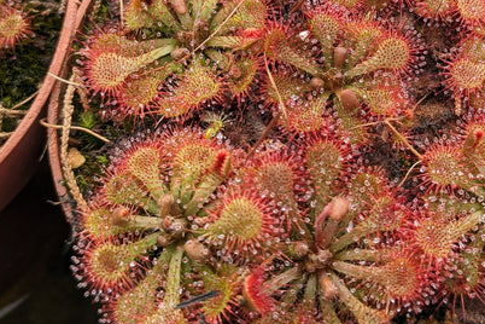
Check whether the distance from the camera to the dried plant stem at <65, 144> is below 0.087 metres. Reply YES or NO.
NO
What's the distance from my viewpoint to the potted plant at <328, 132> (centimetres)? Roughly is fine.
Looks like 15 centimetres.
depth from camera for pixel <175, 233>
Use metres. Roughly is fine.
Roughly 0.14 metres from the viewpoint.
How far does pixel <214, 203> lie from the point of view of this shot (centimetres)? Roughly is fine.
It's roughly 15 centimetres from the lens.
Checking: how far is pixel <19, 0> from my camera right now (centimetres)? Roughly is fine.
17 centimetres.
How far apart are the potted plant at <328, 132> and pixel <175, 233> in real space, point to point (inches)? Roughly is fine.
roughly 1 inch
